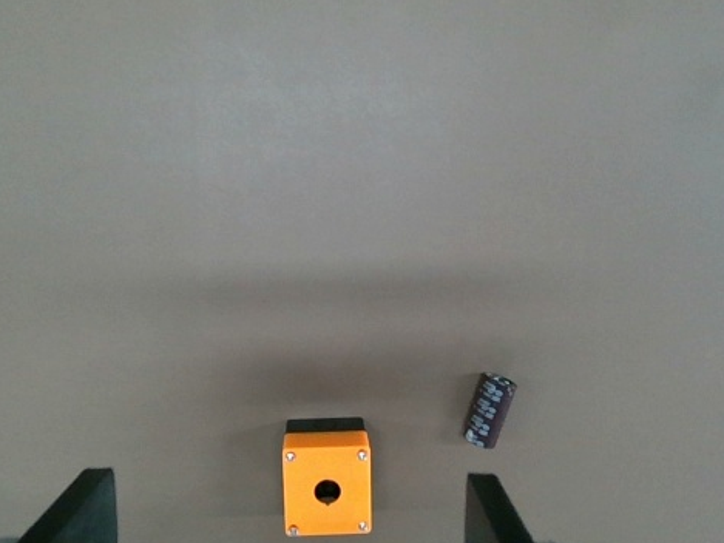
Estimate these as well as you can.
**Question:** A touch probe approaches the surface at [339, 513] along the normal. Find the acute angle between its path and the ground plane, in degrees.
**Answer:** 87

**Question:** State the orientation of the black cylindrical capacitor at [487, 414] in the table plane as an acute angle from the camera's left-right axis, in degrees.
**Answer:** 71

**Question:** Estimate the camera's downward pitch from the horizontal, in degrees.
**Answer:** 80

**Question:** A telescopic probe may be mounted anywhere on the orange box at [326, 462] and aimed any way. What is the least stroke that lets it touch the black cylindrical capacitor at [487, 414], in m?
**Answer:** 0.089

